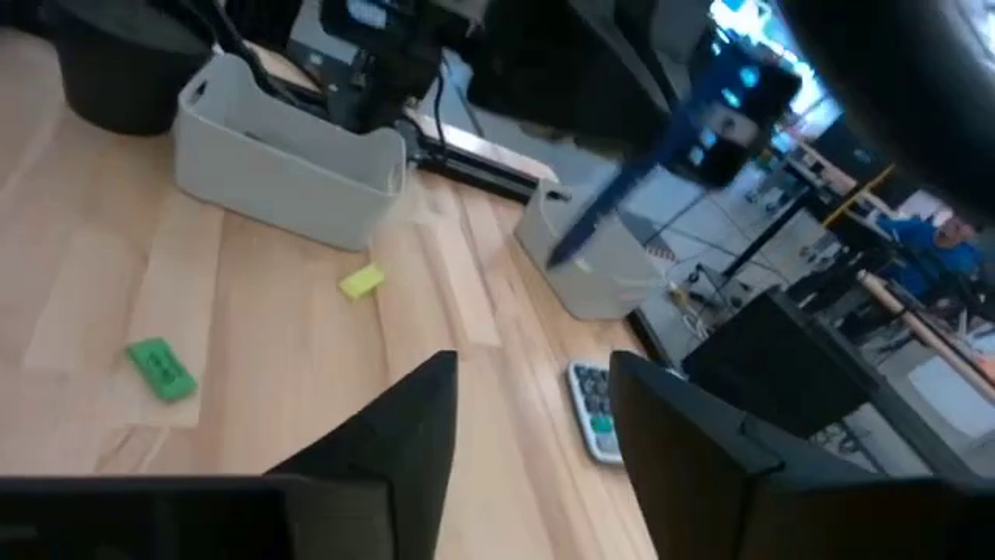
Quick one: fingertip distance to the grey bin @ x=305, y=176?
Looks like 0.382 metres.
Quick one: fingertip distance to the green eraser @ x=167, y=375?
Looks like 0.310 metres.
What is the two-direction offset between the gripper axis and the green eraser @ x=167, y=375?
Move the gripper 0.223 metres left and 0.112 metres down.
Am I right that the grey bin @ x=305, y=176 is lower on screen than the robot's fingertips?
No.
